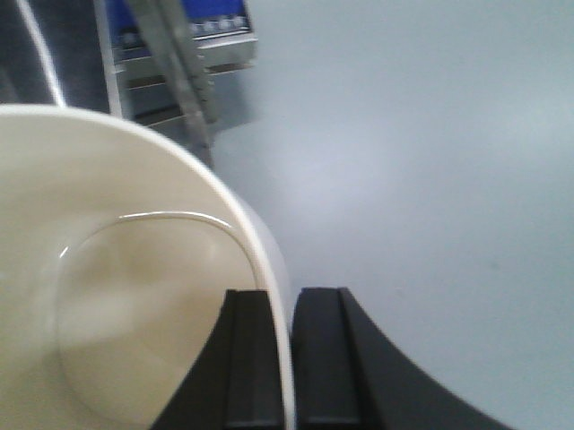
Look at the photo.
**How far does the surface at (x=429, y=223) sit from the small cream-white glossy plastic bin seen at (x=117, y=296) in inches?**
42.5

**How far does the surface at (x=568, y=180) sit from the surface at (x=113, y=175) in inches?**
50.0

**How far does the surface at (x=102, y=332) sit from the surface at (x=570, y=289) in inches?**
40.1

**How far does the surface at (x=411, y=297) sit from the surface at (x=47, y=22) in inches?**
38.5

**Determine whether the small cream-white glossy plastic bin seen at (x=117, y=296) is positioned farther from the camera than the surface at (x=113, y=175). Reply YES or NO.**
YES

